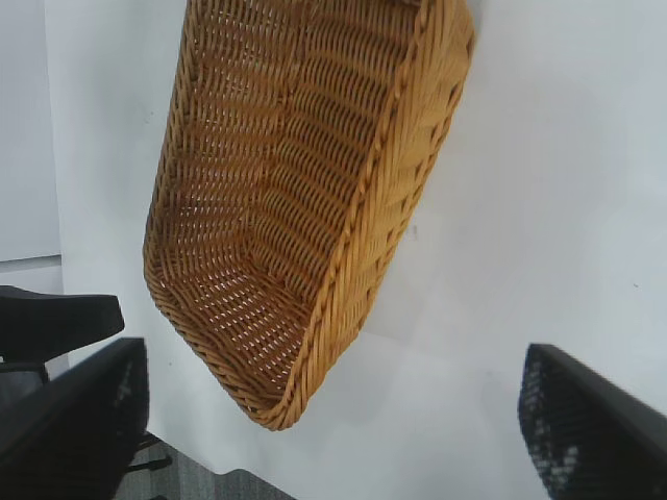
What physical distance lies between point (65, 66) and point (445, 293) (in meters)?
0.55

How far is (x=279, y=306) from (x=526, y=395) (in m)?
0.28

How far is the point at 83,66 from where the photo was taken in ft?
1.96

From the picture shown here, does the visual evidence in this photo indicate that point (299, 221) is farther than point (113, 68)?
No

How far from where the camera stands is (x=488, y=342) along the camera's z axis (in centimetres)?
29.8

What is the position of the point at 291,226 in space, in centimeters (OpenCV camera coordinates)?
(-3.3, -0.9, 38.7)

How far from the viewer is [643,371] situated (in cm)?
24.9

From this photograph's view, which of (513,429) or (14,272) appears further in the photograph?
(14,272)

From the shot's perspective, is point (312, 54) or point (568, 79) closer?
point (568, 79)

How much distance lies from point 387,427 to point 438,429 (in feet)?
0.13

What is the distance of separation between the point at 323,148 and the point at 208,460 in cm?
30.7

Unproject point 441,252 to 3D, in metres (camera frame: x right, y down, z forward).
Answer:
(0.061, 0.008, 0.315)

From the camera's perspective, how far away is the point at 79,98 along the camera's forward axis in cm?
60.7

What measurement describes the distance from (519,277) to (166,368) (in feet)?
1.21

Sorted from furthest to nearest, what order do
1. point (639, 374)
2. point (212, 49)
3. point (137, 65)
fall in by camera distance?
point (137, 65), point (212, 49), point (639, 374)

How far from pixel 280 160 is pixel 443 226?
0.14 m

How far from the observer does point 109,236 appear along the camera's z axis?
577mm

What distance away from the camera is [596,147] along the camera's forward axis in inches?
10.15

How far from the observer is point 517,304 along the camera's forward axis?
0.29 meters

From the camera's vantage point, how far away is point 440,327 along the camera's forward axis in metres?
0.32

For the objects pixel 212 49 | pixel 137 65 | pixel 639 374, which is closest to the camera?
pixel 639 374

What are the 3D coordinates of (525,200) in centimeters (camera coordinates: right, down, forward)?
(9.9, -2.0, 28.1)

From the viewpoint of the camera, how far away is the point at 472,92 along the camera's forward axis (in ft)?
0.98
